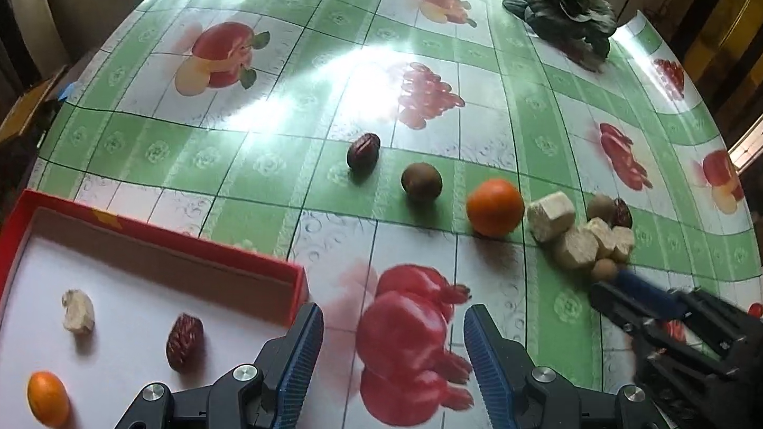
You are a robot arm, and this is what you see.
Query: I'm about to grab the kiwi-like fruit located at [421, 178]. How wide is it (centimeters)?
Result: 2.4 cm
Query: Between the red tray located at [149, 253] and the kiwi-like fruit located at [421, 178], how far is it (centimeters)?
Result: 17.5 cm
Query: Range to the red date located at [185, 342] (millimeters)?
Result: 128 mm
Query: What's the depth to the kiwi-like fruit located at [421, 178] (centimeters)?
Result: 19.1 cm
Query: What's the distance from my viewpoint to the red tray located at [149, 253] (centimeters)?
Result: 15.9 cm
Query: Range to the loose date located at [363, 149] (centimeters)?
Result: 20.4 cm
